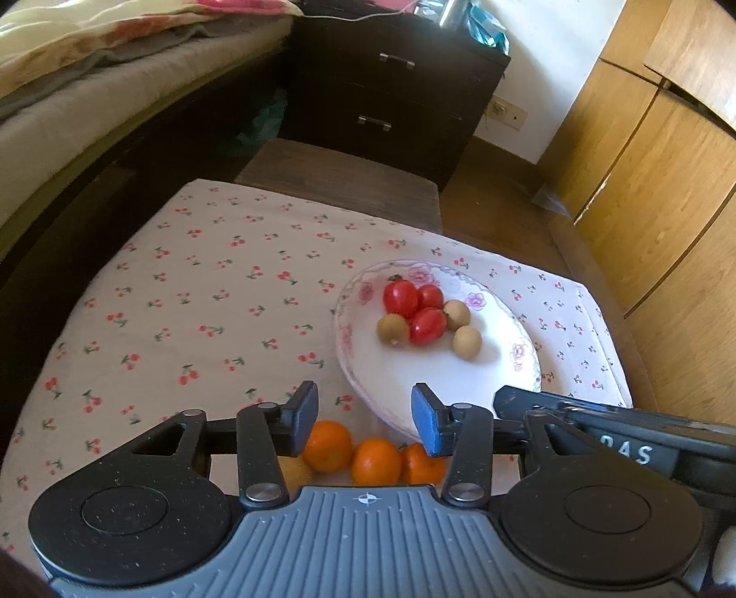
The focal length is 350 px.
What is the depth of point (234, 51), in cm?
40.8
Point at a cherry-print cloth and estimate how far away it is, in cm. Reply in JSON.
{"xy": [210, 312], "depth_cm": 25.2}
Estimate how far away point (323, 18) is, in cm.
62.0
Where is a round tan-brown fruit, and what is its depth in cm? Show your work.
Location: (456, 310)
Endpoints: (453, 299), (460, 326)
Size in the image = sqrt((460 - 453)^2 + (326 - 299)^2) = 28 px
Physical size ≈ 2.5 cm
Depth = focal length * physical size / size in the image = 350 * 2.5 / 28 = 31.2 cm
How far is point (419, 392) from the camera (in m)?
0.129
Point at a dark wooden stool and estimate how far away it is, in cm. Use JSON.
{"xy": [284, 167], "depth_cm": 42.6}
